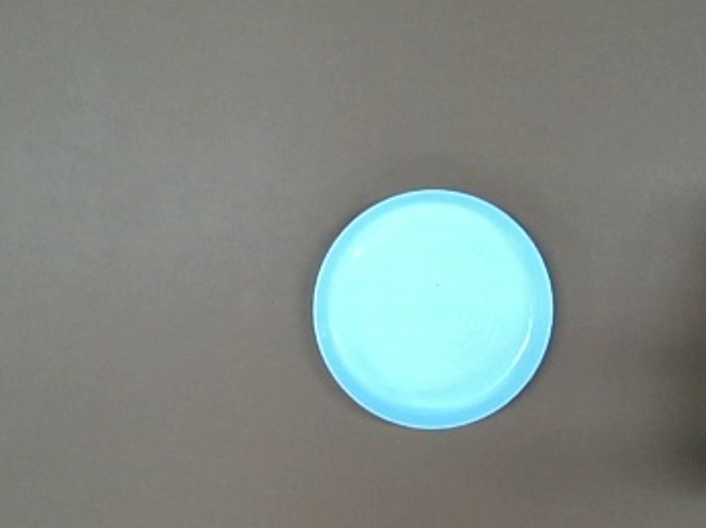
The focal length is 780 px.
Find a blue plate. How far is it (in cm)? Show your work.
Position in the image: (434, 297)
Endpoints: (313, 309), (551, 309)
Size in pixels = 551 − 313 = 238 px
Real size ≈ 18.6 cm
Depth = focal length × real size / size in pixels = 780 × 18.6 / 238 = 61.0 cm
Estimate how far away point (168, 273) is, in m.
0.62
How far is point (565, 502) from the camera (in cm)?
64.7
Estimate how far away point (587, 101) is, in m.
0.60
